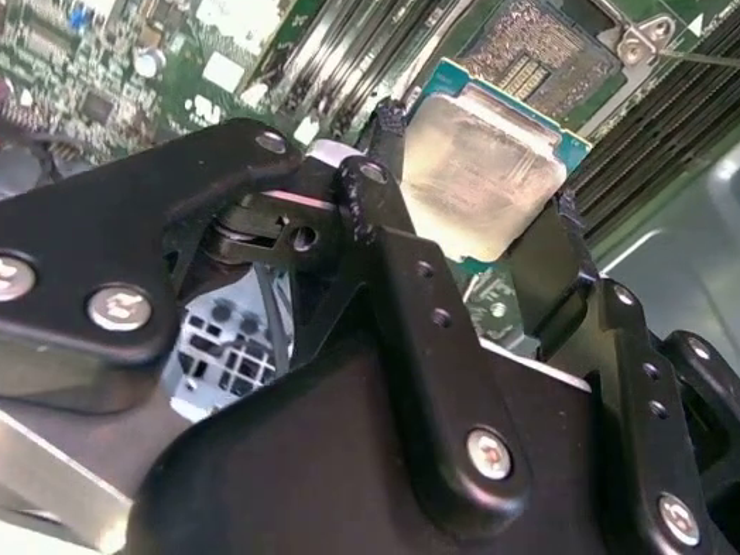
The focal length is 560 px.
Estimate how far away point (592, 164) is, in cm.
23.8
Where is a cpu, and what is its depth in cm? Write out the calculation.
Position in the image: (476, 167)
Edges: (405, 129), (539, 212)
Apparent span = √((539 - 405)² + (212 - 129)²) = 158 px
Real span ≈ 4.3 cm
Depth = focal length × real span / apparent span = 560 × 4.3 / 158 = 15.2 cm
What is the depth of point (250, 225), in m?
0.100
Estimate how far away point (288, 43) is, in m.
0.196
